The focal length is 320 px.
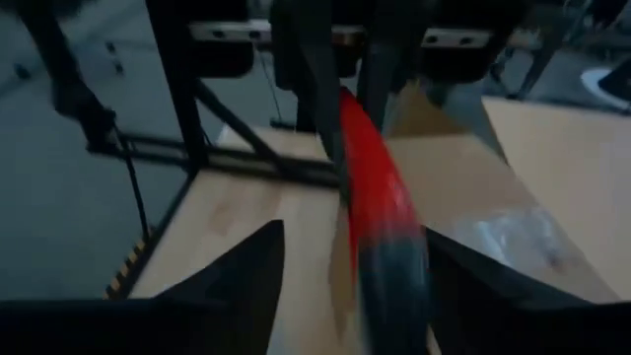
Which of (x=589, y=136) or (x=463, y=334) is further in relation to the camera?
(x=589, y=136)

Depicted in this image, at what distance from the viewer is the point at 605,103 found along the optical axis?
1.311 m

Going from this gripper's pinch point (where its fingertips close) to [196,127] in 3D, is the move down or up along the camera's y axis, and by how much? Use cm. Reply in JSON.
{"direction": "up", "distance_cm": 12.6}

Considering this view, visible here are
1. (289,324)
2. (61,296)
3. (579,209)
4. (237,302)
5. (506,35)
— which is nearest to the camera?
(237,302)

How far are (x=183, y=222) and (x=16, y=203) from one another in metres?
1.472

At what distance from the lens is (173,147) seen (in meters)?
0.779

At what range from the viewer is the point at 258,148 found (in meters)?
0.696

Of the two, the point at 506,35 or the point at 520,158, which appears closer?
the point at 506,35

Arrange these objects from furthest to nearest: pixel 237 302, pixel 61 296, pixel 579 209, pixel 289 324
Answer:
pixel 61 296 > pixel 579 209 > pixel 289 324 > pixel 237 302

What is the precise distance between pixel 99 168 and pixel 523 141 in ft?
6.479

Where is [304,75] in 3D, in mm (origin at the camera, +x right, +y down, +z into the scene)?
(-7, -49, 154)

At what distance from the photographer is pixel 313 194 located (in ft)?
2.415

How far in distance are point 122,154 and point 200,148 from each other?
0.211m

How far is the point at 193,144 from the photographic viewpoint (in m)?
0.709

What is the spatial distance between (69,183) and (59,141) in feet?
1.272

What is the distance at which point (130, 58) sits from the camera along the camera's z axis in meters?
2.555

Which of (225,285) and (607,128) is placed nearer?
(225,285)

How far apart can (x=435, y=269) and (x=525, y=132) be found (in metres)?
1.103

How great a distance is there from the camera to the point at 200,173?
75.4 cm

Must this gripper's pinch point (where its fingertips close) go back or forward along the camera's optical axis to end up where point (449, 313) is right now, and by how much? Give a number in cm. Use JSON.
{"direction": "back", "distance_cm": 3.0}

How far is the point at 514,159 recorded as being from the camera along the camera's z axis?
889 mm

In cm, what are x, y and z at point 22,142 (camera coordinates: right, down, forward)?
(-169.9, -20.7, 181.8)

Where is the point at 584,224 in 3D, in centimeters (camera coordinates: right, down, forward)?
(61.4, 10.6, 73.3)

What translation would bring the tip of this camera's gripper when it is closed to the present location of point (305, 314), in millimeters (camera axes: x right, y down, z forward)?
(-33, 210, 430)

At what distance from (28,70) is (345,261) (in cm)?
283.9

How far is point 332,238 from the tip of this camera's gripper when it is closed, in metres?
0.556

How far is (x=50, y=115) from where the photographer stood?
2.002 meters
